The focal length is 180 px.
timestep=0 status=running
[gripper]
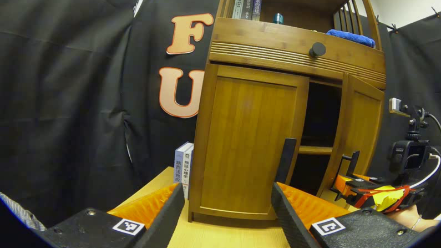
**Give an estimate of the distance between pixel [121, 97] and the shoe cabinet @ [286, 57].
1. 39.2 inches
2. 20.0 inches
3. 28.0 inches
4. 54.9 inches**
1

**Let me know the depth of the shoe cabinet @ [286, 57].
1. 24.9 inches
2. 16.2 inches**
2

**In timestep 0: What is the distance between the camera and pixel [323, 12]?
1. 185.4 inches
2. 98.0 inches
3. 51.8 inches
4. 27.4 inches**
4

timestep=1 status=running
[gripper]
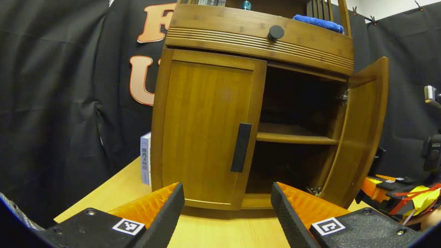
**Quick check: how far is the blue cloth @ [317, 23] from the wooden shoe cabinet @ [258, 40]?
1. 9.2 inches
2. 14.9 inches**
1

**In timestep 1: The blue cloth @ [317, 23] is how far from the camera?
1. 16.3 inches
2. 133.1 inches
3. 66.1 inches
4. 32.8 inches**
1

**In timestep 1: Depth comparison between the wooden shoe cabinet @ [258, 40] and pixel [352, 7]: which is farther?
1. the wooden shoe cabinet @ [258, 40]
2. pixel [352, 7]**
2

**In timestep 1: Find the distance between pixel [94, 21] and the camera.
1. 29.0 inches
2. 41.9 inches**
1

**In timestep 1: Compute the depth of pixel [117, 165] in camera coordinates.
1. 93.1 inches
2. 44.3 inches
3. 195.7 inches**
2

